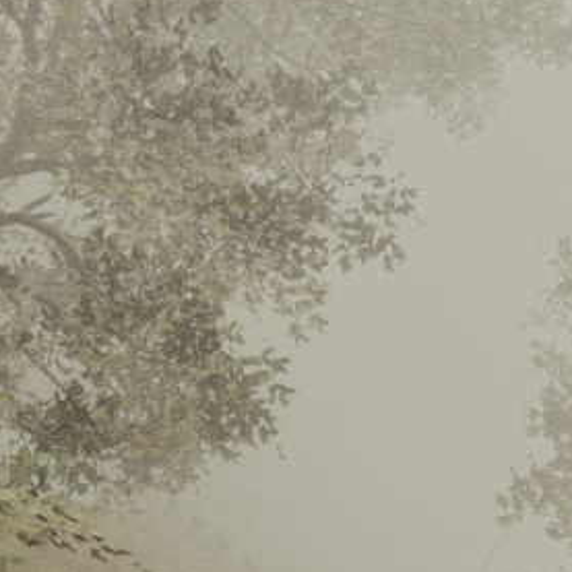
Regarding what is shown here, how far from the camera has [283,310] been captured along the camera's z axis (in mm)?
7501

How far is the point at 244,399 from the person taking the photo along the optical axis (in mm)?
7683

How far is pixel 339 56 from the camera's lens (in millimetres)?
10012

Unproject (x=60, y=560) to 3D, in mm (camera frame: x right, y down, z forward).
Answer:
(-4670, 5863, 13937)

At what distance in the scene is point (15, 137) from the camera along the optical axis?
35.5 ft

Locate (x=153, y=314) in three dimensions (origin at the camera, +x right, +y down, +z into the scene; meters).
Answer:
(-1.40, 0.37, 7.46)

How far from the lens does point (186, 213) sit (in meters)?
6.61

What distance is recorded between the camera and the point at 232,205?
6272 mm

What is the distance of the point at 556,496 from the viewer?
32.6ft

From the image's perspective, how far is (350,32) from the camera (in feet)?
32.5
